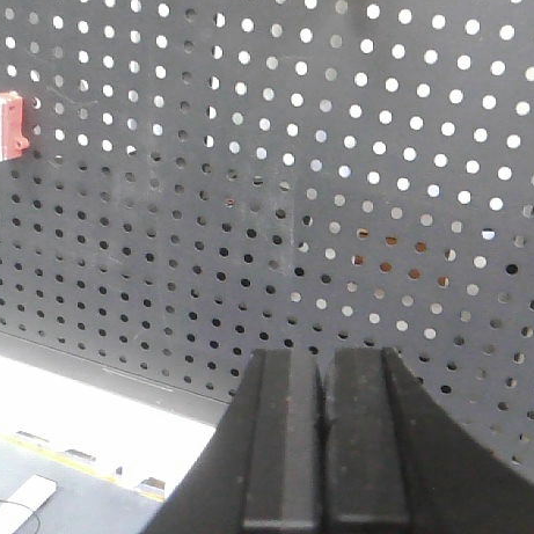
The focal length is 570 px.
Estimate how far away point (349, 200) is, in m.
0.314
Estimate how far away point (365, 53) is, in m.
0.290
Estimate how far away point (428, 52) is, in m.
0.282
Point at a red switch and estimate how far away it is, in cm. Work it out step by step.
Pixel: (2, 126)
Opposite edges: (6, 92), (6, 160)
Apparent size = 160 - 92 = 68 px
Real size ≈ 4.0 cm
Distance from the camera = focal length · real size / apparent size = 570 · 4.0 / 68 = 33.5 cm
